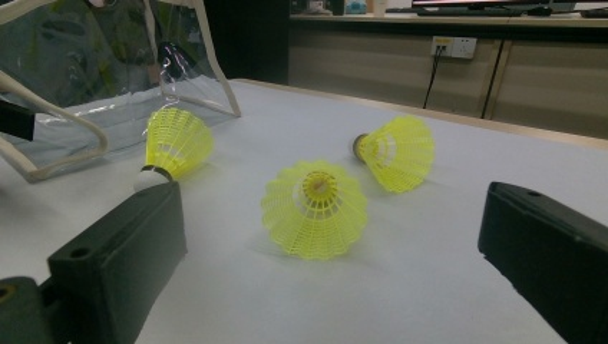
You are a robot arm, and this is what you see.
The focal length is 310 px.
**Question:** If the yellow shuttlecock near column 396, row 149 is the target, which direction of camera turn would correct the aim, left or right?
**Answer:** Right.

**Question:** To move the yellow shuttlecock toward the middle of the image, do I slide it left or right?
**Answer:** Left.

